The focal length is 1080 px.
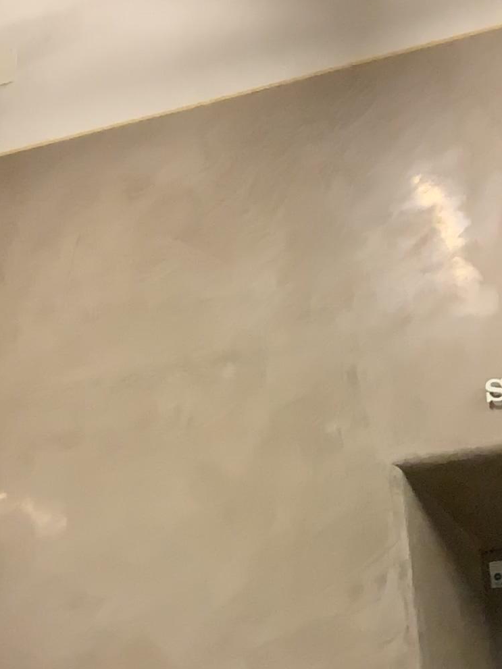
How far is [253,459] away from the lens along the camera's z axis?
138 inches

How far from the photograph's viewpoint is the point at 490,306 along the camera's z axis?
343cm

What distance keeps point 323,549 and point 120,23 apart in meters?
2.29

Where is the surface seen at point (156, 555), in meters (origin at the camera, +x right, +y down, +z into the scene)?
(-0.31, 0.72, 3.49)

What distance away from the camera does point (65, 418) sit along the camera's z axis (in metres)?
3.80

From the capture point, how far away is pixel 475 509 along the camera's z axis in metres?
3.53

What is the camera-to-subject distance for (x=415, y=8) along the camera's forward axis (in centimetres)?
395

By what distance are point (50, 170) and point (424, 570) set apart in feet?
6.97

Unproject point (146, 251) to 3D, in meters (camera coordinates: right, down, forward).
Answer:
(-0.38, -0.30, 3.95)

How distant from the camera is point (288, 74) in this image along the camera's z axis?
403 cm

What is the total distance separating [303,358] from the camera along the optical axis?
3586mm

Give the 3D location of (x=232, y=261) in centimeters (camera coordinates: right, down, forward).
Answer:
(-6, -25, 381)

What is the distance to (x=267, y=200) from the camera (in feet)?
12.7

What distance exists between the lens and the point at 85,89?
4322 millimetres
